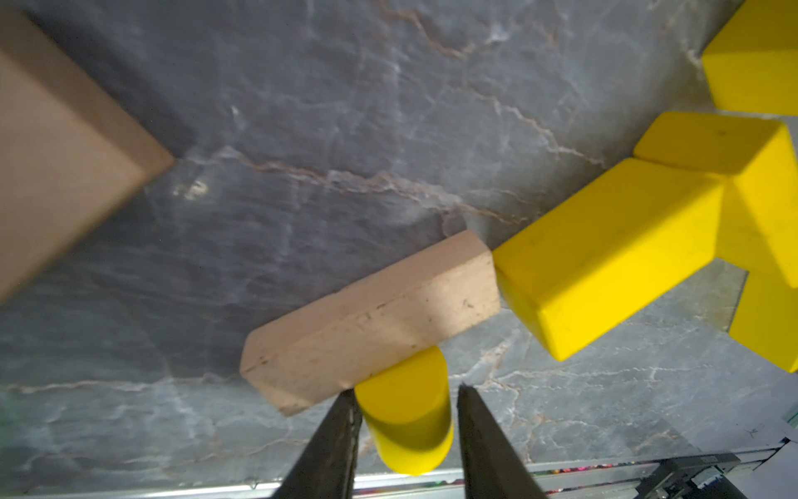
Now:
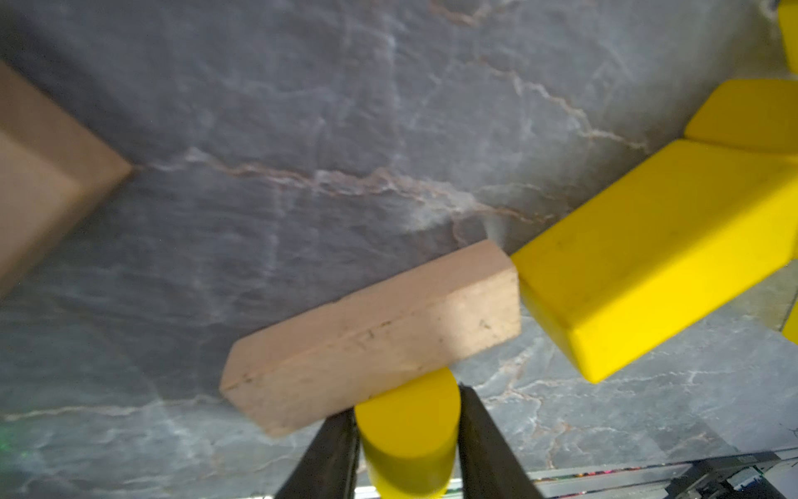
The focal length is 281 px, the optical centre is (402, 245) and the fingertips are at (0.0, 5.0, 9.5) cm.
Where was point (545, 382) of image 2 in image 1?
[522, 373]
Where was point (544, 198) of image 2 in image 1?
[519, 202]
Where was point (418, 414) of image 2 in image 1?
[409, 387]
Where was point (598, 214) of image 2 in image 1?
[564, 217]
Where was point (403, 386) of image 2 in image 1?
[398, 365]
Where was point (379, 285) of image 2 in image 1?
[377, 274]
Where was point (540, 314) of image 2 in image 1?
[516, 302]
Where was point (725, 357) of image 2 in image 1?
[681, 355]
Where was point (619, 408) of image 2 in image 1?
[589, 402]
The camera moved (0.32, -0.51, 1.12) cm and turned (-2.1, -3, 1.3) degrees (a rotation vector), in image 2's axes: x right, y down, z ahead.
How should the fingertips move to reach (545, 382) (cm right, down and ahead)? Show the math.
Match in image 1: (522, 373)
Lens distortion: small
Without the rotation = (522, 373) rotated by (2.1, 3, -1.3) degrees = (541, 361)
Parallax in y = 361 − 382 = -21 px
Pixels from centre = 361 − 245 = 116 px
Depth = (focal length × move down − pixels from centre × move ahead) ÷ parallax = (281 × (-0.51) − 116 × 1.12) ÷ (-21) = (-143.31 − 129.92) ÷ (-21) = -273.23 ÷ (-21) = 13.0 cm
Right of the camera ≈ 6.7 cm
Down from the camera ≈ 5.9 cm
From the fingertips = (right, down, depth) − fingertips = (6.7, 5.9, 13.0) − (0.0, 5.0, 9.5) = (6.7, 0.9, 3.5) cm
Would the fingertips close on that exact spot? no
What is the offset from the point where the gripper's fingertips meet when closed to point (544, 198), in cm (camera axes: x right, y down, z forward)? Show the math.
Match in image 1: (519, 202)
Lens distortion: small, but non-square pixels can throw off triangulation
Depth ≈ 7.9 cm
Right of the camera = (x − centre x) × depth ÷ focal length = (544 − 402) × 7.9 ÷ 281 = 4.0 cm
Down from the camera = (y − centre y) × depth ÷ focal length = (198 − 245) × 7.9 ÷ 281 = -1.3 cm
From the fingertips = (right, down, depth) − fingertips = (4.0, -1.3, 7.9) − (0.0, 5.0, 9.5) = (4.0, -6.3, -1.6) cm
Would the fingertips close on that exact spot? no
